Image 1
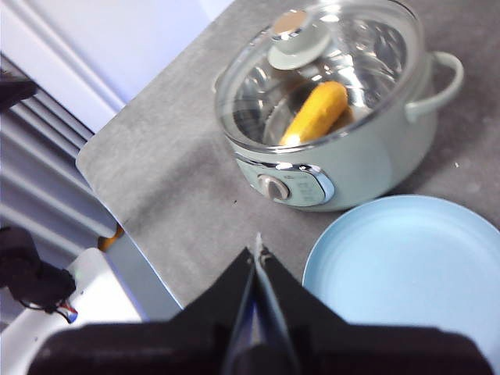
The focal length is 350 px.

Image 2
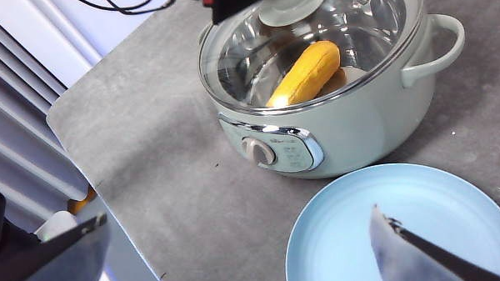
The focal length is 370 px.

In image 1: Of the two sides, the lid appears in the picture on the right.
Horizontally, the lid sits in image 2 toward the right.
